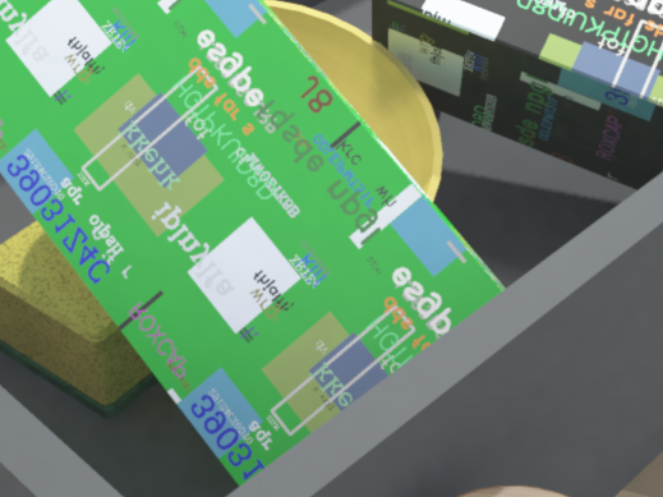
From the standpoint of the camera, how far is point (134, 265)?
38.3 cm

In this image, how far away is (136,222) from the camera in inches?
15.11

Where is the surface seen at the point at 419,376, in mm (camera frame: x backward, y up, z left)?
(-312, -30, -21)

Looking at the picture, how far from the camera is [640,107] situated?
450mm

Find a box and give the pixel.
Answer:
(198, 173)

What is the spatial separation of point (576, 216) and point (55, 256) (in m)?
0.21

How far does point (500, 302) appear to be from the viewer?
331mm

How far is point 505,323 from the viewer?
32.5cm

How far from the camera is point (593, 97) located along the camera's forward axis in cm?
45.8

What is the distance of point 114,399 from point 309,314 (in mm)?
112

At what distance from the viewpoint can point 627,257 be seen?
1.142ft

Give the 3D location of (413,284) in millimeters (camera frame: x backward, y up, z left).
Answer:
(-364, -10, -22)

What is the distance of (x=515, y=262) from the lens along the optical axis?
20.37 inches
